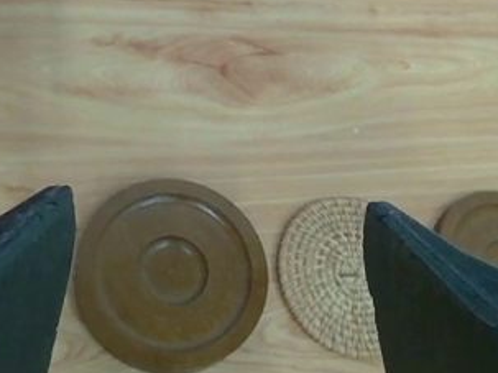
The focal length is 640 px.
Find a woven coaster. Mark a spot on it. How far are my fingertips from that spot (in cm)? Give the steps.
Where the fingertips would meet: at (217, 209), depth: about 14.9 cm
Woven coaster: at (329, 276), depth: about 38.5 cm
Ahead = object depth - fingertip depth = 38.5 - 14.9 = 23.6 cm
Right of the fingertips: about 6.6 cm
Down from the fingertips: about 7.0 cm
Distance = sqrt(ahead^2 + right^2 + down^2) = sqrt(23.6^2 + 6.6^2 + 7.0^2) = 25.5 cm
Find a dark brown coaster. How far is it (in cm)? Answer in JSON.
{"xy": [173, 276], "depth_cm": 35.9}
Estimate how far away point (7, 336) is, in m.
0.104
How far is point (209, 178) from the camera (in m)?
0.402
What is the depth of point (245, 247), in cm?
37.6
